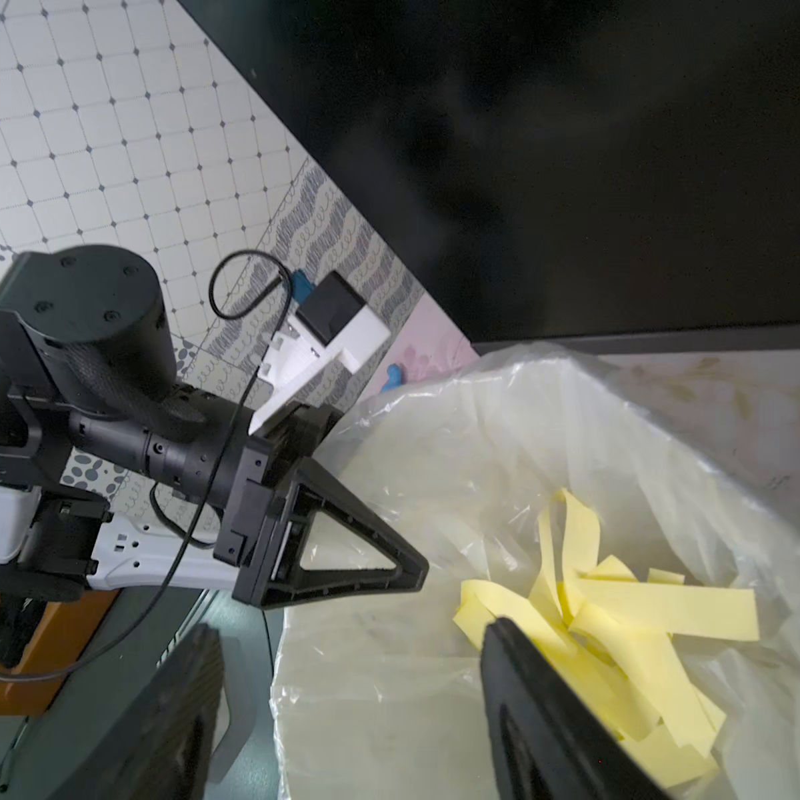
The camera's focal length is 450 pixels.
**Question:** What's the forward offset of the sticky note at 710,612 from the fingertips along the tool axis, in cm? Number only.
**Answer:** 6.8

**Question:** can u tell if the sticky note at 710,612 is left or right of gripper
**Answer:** right

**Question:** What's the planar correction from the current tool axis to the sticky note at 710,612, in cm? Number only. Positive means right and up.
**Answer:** (15.1, -7.2)

